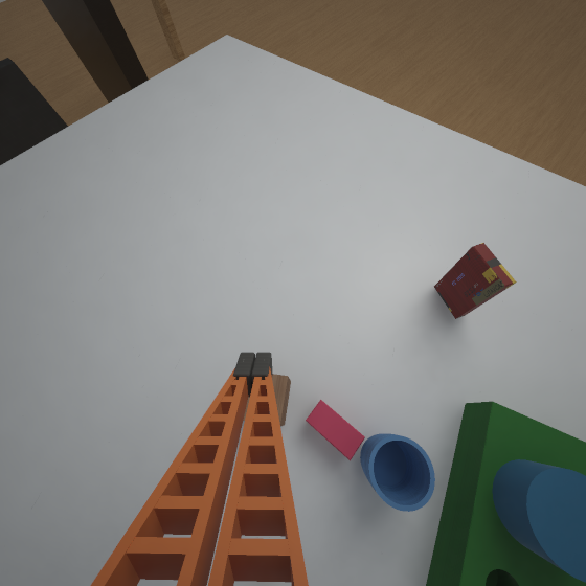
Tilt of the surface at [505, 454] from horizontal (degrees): 0
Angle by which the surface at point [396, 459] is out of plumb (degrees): 90
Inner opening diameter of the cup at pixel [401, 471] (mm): 39
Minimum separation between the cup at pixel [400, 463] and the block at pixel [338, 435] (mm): 4
